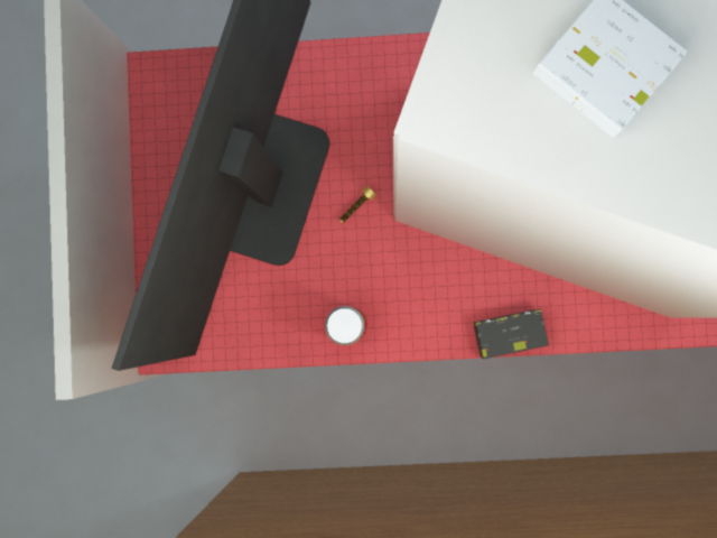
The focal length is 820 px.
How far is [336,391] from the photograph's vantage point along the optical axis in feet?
6.838

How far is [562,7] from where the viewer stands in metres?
0.668

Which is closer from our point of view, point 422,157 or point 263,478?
point 422,157

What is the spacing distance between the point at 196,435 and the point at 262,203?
3.440ft

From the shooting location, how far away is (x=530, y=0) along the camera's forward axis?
66.9cm

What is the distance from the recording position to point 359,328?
3.609 feet

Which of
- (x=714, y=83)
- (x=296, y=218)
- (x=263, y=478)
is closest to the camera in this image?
(x=714, y=83)

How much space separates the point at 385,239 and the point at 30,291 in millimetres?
1268

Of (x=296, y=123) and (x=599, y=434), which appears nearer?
(x=296, y=123)

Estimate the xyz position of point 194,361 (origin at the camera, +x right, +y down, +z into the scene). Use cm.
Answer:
(-24.9, 14.0, 124.1)

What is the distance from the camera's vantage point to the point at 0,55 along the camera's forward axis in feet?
7.126

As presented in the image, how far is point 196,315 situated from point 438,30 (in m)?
0.573

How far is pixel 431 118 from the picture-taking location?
2.190 ft

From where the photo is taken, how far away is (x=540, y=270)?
3.974ft

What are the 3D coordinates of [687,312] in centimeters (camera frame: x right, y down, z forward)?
(43.5, 5.7, 108.4)

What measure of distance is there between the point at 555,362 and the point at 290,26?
1255 millimetres

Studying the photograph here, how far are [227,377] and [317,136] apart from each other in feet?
3.336

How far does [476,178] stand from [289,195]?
567 mm

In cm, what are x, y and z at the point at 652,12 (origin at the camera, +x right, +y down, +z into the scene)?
(23.9, -20.8, 66.5)

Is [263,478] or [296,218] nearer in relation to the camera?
[296,218]

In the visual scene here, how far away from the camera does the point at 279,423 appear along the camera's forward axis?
208.6 cm

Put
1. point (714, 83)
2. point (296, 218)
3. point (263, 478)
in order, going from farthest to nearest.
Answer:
point (263, 478) → point (296, 218) → point (714, 83)

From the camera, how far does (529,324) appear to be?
1.174m
